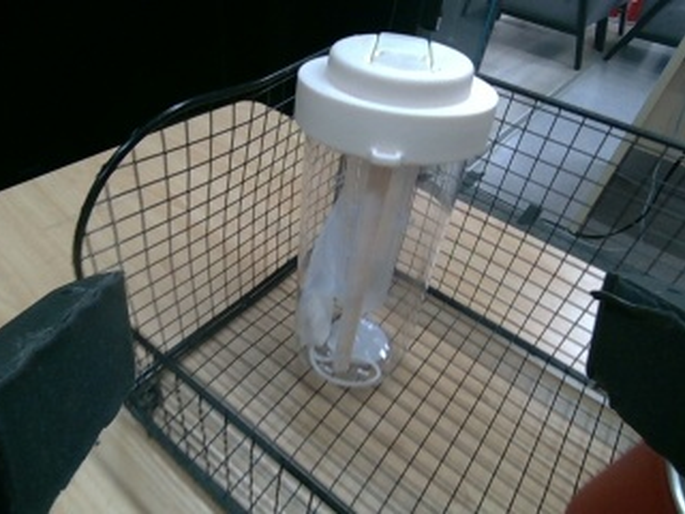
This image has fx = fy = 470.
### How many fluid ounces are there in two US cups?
There are 16 US fluid ounces in two US cups.

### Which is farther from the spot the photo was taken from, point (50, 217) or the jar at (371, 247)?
point (50, 217)

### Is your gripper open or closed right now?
Your gripper is open, with its two jaws wide apart.

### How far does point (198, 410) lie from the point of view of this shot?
roughly 26.3 centimeters

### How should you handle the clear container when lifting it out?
Grip it gently and keep it upright

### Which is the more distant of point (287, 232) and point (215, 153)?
point (215, 153)

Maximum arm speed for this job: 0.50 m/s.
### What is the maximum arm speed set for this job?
The maximum arm speed is set to 0.50 m/s.

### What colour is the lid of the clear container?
White

